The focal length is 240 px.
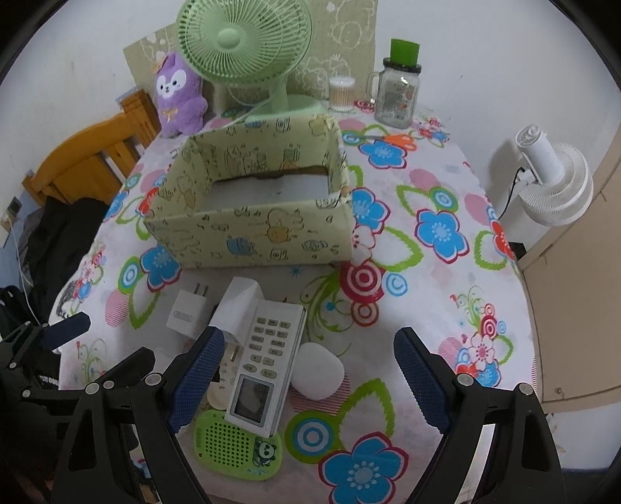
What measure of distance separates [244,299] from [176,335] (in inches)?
4.42

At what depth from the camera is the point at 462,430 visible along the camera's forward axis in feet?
0.15

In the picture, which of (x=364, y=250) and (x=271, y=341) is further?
(x=364, y=250)

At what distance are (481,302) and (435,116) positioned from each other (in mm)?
461

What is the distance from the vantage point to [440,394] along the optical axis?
0.07m

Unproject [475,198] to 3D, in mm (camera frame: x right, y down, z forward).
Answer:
(266, -107, 302)

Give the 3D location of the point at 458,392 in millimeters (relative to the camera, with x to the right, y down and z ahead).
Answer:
(52, 45, 63)

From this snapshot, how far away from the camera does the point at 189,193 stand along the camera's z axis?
258 millimetres

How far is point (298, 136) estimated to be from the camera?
0.27 metres

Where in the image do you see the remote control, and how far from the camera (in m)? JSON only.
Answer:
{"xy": [268, 361], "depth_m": 0.185}

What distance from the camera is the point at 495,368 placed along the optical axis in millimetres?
189

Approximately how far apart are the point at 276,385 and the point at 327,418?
0.213 feet

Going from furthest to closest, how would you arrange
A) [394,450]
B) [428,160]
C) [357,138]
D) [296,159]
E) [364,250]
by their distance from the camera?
[357,138]
[428,160]
[296,159]
[364,250]
[394,450]

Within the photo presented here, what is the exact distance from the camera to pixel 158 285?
265 millimetres

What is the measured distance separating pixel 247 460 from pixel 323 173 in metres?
0.36

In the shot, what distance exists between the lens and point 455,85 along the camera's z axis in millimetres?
380

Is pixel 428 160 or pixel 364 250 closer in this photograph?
pixel 364 250

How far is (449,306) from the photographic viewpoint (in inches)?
9.02
